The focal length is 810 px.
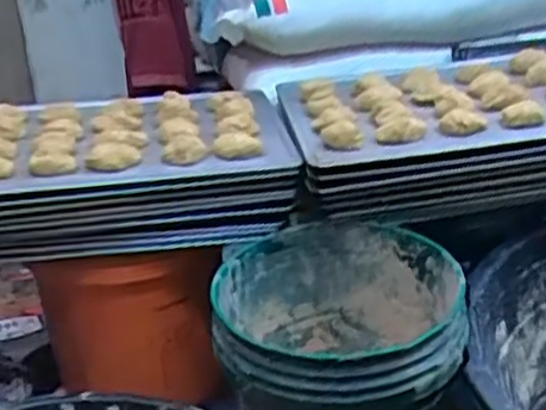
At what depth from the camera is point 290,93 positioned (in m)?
1.20

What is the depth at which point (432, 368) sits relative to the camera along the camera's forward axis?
0.84 meters

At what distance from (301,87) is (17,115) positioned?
1.323 feet

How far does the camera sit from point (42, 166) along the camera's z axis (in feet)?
3.31

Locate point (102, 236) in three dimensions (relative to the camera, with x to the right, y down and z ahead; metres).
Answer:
(-0.213, 0.040, 1.022)

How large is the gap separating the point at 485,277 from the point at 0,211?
60.3 cm

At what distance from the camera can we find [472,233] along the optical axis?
1.08 m

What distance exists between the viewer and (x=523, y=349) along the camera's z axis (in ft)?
3.58

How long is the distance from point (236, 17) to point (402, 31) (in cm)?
26.1

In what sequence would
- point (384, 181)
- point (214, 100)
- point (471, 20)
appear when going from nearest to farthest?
point (384, 181) → point (214, 100) → point (471, 20)

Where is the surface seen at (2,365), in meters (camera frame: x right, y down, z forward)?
(-0.438, 0.260, 1.318)

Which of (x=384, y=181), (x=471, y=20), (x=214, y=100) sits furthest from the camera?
(x=471, y=20)

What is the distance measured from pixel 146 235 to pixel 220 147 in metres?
0.15

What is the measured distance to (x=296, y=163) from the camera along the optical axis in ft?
3.28

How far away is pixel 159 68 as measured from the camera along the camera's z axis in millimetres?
1386

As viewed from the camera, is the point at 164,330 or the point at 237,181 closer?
the point at 237,181

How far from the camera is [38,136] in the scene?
1.08m

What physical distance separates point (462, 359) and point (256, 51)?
23.17 inches

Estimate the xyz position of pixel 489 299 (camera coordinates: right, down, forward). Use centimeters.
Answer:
(27.3, 11.9, 101.1)

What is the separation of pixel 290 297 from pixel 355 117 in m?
0.25

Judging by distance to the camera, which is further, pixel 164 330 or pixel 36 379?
pixel 36 379

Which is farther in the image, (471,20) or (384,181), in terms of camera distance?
(471,20)

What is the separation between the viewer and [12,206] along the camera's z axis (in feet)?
3.20
